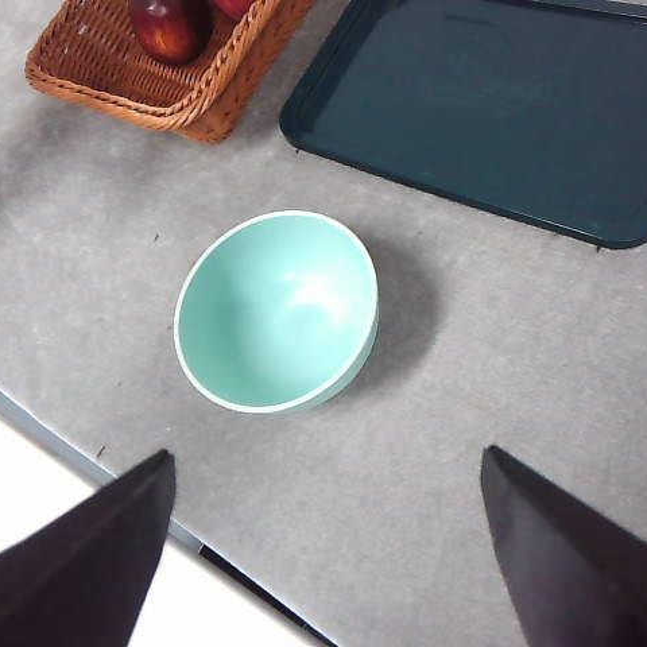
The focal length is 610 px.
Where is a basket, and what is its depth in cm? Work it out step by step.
Position in the image: (88, 59)
Opposite edges: (26, 70), (266, 70)
Span in pixels = 266 - 26 = 240 px
True span: about 18.7 cm
Depth = focal length * true span / span in pixels = 610 * 18.7 / 240 = 47.5 cm
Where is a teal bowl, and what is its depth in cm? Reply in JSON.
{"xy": [276, 306], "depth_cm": 39.2}
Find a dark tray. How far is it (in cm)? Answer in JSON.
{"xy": [561, 115], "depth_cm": 37.7}
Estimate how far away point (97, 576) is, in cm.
8.9
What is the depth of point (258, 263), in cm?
38.5
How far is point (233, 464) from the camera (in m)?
0.367
